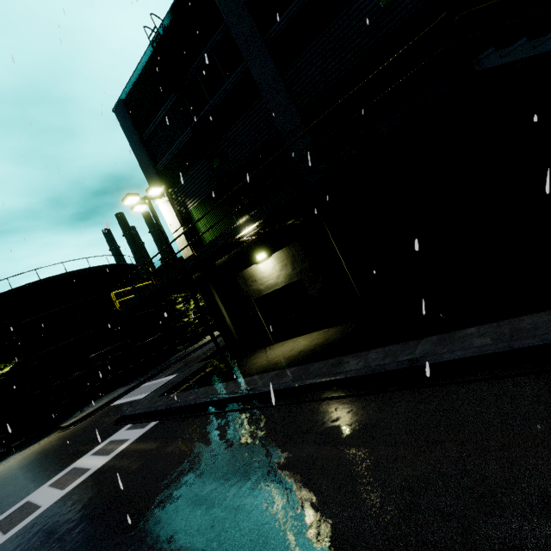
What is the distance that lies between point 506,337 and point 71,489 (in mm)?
12385

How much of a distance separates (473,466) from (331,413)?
2875mm

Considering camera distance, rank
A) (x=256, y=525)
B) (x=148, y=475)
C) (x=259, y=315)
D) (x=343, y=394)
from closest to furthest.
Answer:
(x=256, y=525) → (x=343, y=394) → (x=148, y=475) → (x=259, y=315)

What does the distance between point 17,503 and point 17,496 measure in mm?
1017

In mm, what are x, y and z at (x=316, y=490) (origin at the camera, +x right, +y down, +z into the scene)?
(612, 3213, 4121)

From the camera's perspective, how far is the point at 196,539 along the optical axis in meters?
4.28

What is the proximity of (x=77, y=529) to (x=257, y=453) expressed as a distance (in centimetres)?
452

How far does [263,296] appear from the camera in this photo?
43.2 ft

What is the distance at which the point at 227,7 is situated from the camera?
10.3 m

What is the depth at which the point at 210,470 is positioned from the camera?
5941 mm

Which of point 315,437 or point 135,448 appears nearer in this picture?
point 315,437

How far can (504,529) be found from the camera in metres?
2.64

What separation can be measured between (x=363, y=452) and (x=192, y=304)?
3769 cm

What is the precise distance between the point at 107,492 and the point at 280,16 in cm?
1566

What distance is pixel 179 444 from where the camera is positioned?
7.97 m

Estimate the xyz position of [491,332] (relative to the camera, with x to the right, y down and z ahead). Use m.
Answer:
(4.32, 1.15, 5.52)

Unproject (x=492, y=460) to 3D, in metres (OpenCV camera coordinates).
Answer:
(2.62, 2.24, 3.34)

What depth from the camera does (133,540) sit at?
4.93 m

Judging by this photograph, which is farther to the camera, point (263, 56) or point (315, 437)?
point (263, 56)

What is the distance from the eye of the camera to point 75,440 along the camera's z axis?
48.0 ft

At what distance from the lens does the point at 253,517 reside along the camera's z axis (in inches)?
164

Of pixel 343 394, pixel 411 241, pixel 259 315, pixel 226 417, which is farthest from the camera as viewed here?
pixel 259 315

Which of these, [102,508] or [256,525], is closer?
[256,525]
